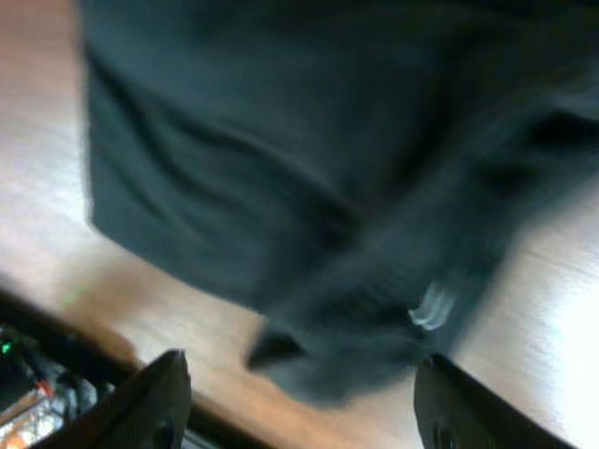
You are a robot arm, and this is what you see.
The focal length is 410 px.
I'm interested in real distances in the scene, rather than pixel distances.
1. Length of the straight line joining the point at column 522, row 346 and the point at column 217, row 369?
22.4 centimeters
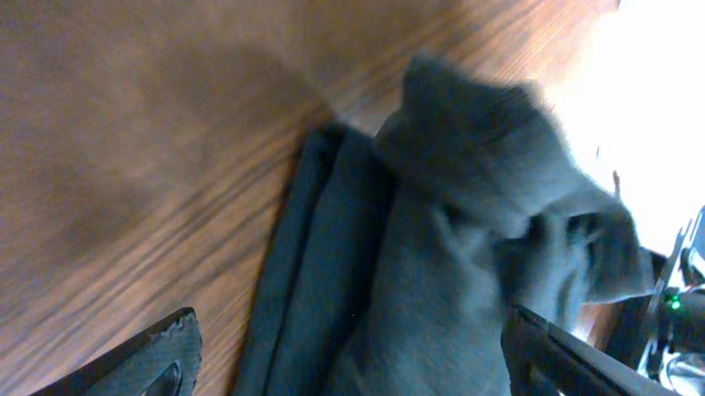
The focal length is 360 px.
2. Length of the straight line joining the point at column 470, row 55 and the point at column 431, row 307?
15.6 centimeters
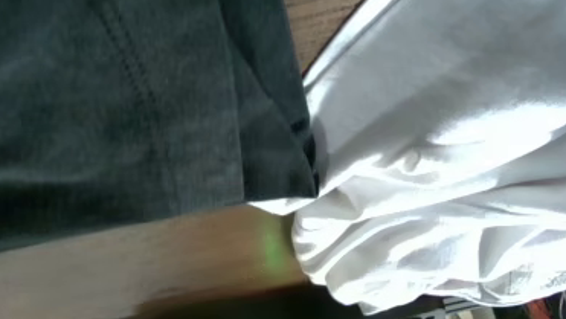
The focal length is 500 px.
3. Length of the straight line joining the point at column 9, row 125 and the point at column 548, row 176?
16.3 centimeters
